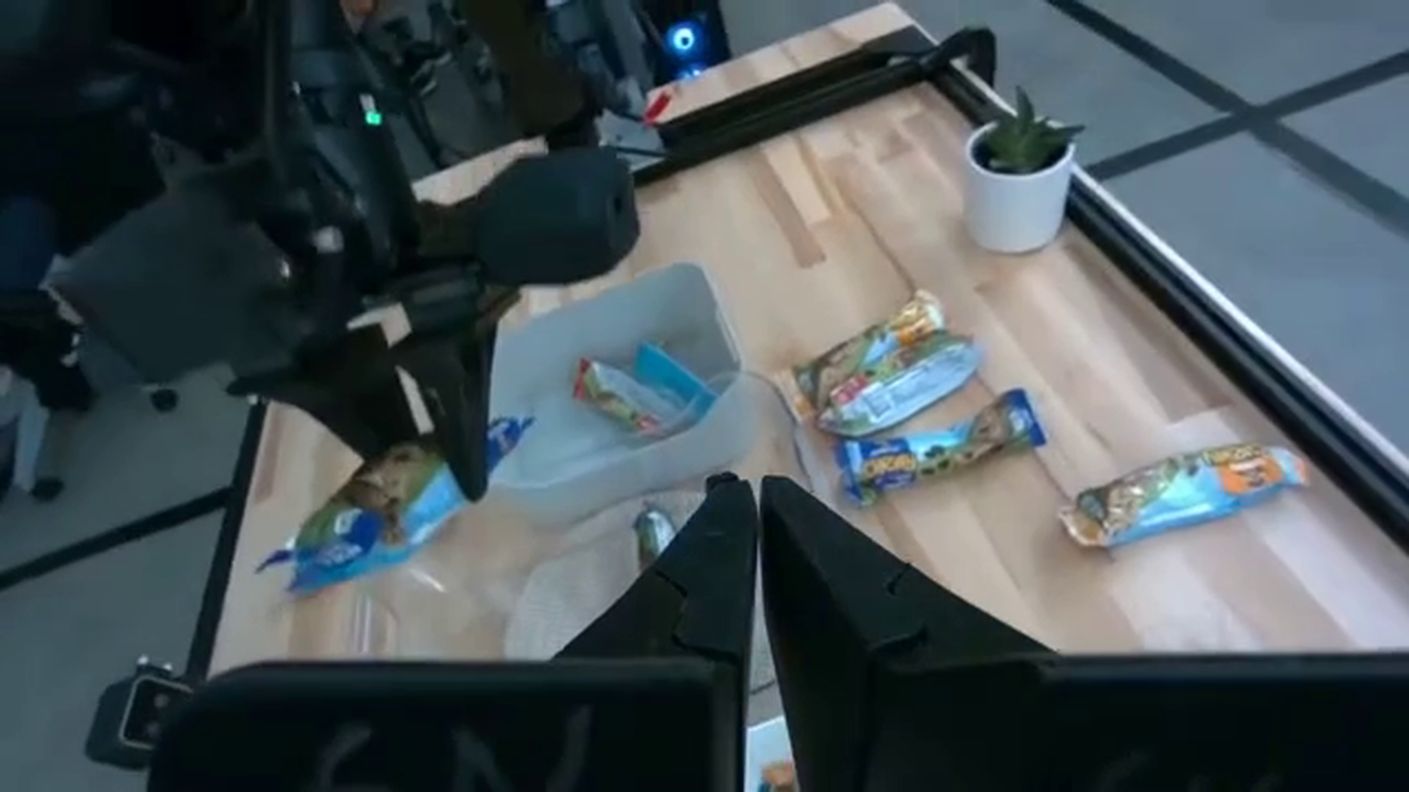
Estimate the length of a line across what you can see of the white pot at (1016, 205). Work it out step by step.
Actual size ≈ 7.0 cm
Edges: (968, 184), (1064, 197)
Size in pixels = √((1064 − 968)² + (197 − 184)²) = 97 px
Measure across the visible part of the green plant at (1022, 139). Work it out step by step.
Actual size ≈ 5.1 cm
Edges: (997, 121), (1055, 162)
Size in pixels = √((1055 − 997)² + (162 − 121)²) = 71 px
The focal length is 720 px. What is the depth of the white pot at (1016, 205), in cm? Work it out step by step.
Distance = focal length × actual size ÷ size in pixels = 720 × 7.0 ÷ 97 = 52.0 cm
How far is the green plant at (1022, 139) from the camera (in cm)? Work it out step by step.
Distance = focal length × actual size ÷ size in pixels = 720 × 5.1 ÷ 71 = 51.7 cm
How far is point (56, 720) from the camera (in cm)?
152.7
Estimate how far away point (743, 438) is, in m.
0.488
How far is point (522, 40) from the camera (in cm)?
57.4
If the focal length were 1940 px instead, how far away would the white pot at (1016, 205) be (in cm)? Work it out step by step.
Distance = focal length × actual size ÷ size in pixels = 1940 × 7.0 ÷ 97 = 140.0 cm
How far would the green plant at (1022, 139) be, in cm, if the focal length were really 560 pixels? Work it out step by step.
Distance = focal length × actual size ÷ size in pixels = 560 × 5.1 ÷ 71 = 40.2 cm
